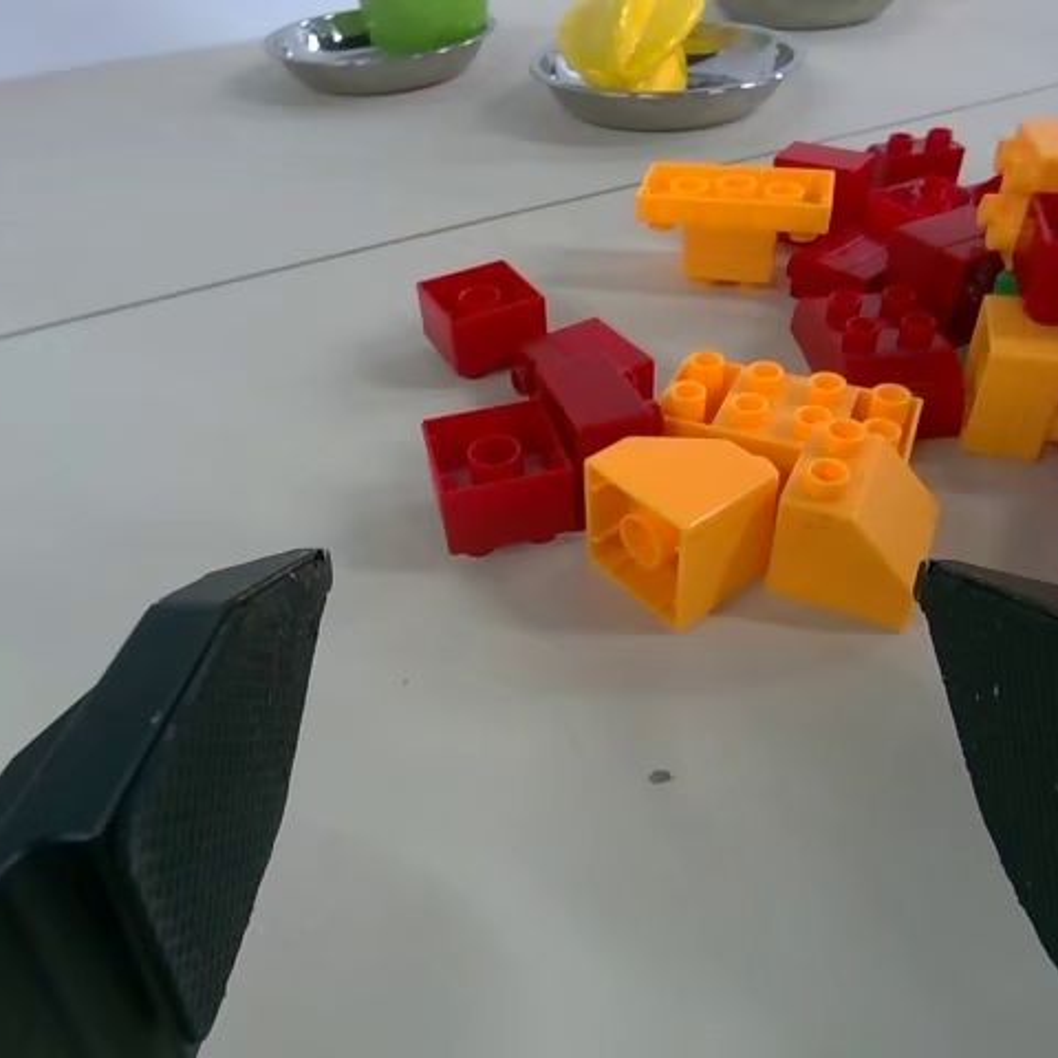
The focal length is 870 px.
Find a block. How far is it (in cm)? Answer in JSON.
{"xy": [679, 508], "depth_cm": 17.2}
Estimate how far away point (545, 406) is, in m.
0.22
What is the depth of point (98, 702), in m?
0.07
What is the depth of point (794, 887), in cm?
13.2
